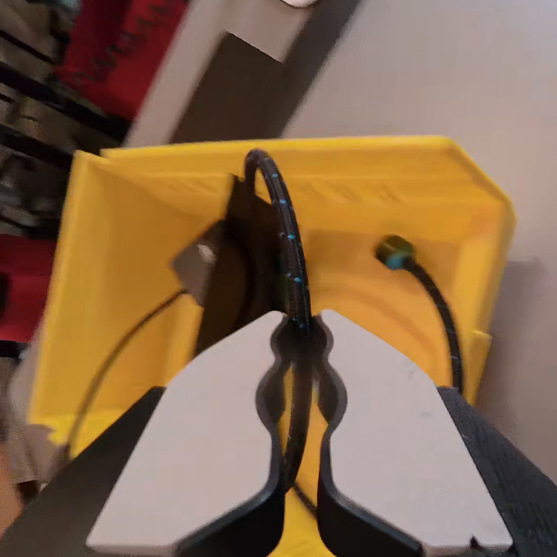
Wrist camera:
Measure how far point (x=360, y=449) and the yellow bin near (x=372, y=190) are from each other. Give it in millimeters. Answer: About 173 millimeters.
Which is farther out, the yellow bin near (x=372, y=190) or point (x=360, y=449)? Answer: The yellow bin near (x=372, y=190).
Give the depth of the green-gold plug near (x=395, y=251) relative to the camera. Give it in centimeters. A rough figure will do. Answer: About 26 centimeters.
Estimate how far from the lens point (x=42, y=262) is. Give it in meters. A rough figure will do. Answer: About 1.92 meters.
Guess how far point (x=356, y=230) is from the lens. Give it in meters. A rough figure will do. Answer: About 0.29 meters.
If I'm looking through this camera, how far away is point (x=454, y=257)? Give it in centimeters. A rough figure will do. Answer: About 25 centimeters.
